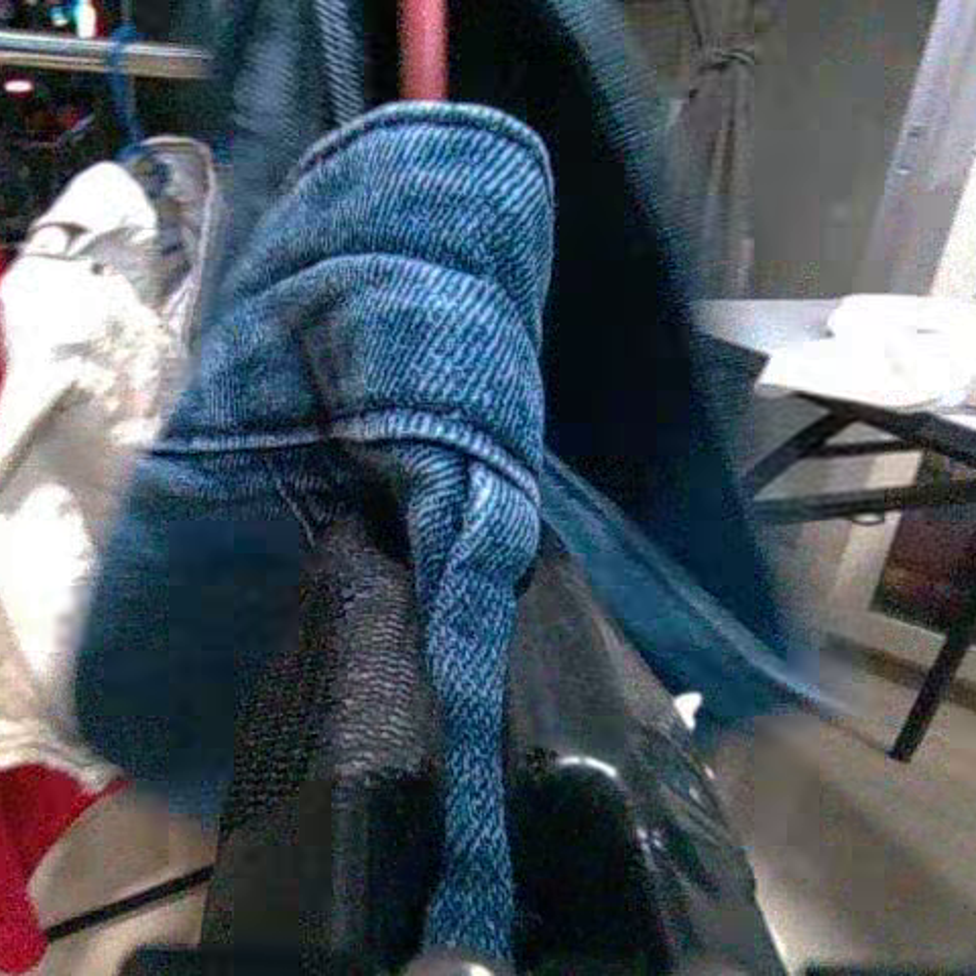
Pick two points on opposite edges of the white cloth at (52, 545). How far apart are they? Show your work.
True size ≈ 40.3 cm
Edges: (13, 768), (120, 167)
Apparent size = √((120 - 13)² + (768 - 167)²) = 610 px
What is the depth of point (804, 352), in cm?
66.5
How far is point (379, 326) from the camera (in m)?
0.077
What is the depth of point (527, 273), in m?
0.083
